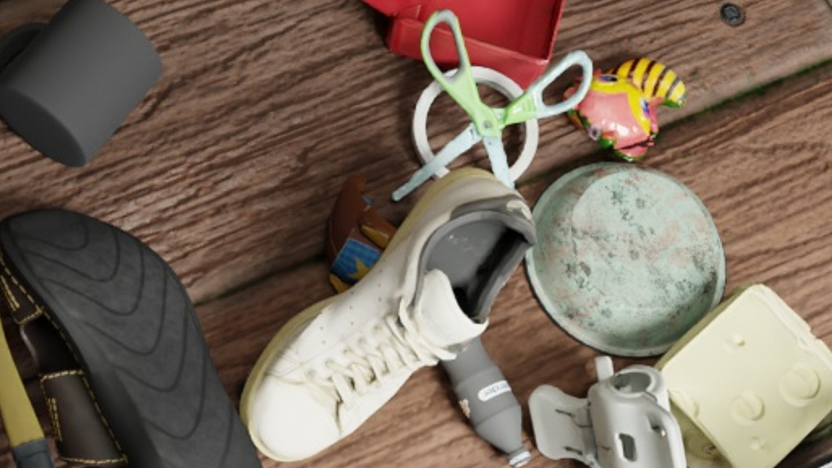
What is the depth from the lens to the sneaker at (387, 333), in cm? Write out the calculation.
Opposite edges: (260, 452), (522, 198)
Actual size across the line of sight ~ 23.7 cm
Size in the image = sqrt((522 - 260)**2 + (452 - 198)**2) = 365 px
Focal length ~ 1490 px
Depth = focal length * actual size / size in the image = 1490 * 23.7 / 365 = 96.7 cm
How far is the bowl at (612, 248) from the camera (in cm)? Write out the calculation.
Opposite edges: (525, 260), (724, 260)
Actual size across the line of sight ~ 14.6 cm
Size in the image = 724 - 525 = 199 px
Depth = focal length * actual size / size in the image = 1490 * 14.6 / 199 = 109.3 cm
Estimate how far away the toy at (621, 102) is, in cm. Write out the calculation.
Opposite edges: (657, 61), (596, 142)
Actual size across the line of sight ~ 7.7 cm
Size in the image = sqrt((657 - 596)**2 + (142 - 61)**2) = 101 px
Depth = focal length * actual size / size in the image = 1490 * 7.7 / 101 = 113.6 cm
